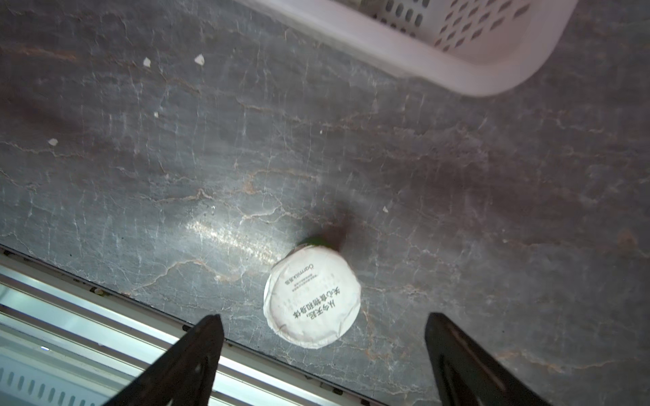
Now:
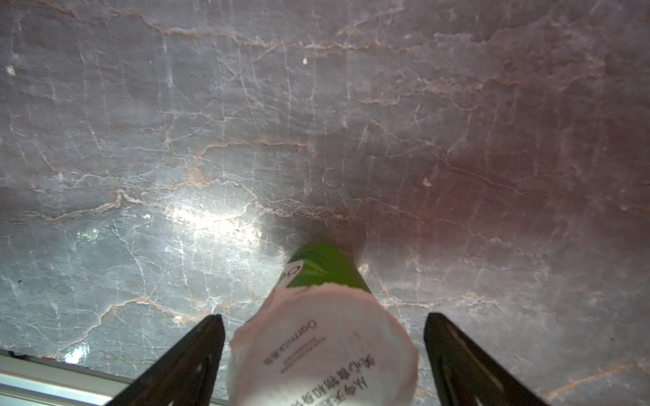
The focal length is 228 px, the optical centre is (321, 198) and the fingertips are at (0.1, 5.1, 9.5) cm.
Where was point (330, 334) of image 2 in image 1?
[319, 273]
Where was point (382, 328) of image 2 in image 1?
[345, 273]
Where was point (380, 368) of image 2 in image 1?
[342, 296]
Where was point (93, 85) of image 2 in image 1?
[200, 128]
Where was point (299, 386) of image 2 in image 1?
[299, 301]
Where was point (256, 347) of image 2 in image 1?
[283, 273]
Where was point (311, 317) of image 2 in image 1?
[311, 262]
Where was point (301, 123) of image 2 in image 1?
[314, 165]
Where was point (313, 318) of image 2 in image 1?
[312, 263]
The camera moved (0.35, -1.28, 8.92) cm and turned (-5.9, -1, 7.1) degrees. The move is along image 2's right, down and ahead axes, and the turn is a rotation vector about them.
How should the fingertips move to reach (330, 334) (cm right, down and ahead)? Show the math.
In image 1: (319, 273)
Lens distortion: small
With the camera's turn undone = (319, 273) rotated by (5.9, 1, -7.1) degrees = (331, 247)
Parallax in y = 247 - 334 = -87 px
Pixels from centre = 247 - 198 = 49 px
Depth = (focal length · move down - pixels from centre · move ahead) / parallax = (228 · (-1.28) - 49 · 8.92) / (-87) = (-291.84 - 437.08) / (-87) = -728.92 / (-87) = 8.4 cm
Right of the camera ≈ 0.4 cm
Down from the camera ≈ 4.7 cm
From the fingertips = (right, down, depth) - fingertips = (0.4, 4.7, 8.4) - (0.1, 5.1, 9.5) = (0.3, -0.4, -1.1) cm
Would the fingertips close on that exact spot? yes
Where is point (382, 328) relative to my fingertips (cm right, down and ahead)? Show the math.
In image 1: (345, 273)
Lens distortion: small
With the camera's turn undone = (345, 273) rotated by (5.9, 1, -7.1) degrees = (356, 244)
Parallax in y = 244 - 328 = -84 px
Pixels from centre = 244 - 198 = 46 px
Depth = (focal length · move down - pixels from centre · move ahead) / parallax = (228 · (-1.28) - 46 · 8.92) / (-84) = (-291.84 - 410.32) / (-84) = -702.16 / (-84) = 8.4 cm
Right of the camera ≈ 2.2 cm
Down from the camera ≈ 4.4 cm
From the fingertips = (right, down, depth) - fingertips = (2.2, 4.4, 8.4) - (0.1, 5.1, 9.5) = (2.1, -0.7, -1.1) cm
Would the fingertips close on that exact spot? maybe
